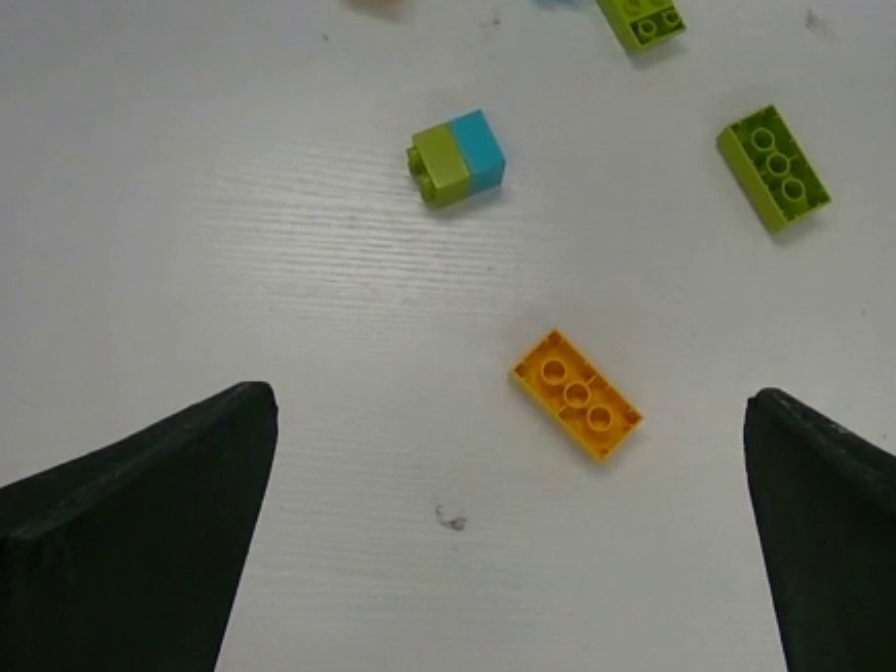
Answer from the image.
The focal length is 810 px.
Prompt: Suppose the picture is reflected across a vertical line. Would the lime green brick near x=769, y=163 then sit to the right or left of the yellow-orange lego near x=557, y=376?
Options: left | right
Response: left

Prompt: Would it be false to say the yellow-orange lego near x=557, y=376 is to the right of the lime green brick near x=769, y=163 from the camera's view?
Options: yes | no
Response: yes

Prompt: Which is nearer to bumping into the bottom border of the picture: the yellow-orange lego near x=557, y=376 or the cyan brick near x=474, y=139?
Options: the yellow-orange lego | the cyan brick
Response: the yellow-orange lego

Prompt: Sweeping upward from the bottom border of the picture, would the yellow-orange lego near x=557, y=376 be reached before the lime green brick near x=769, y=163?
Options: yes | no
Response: yes

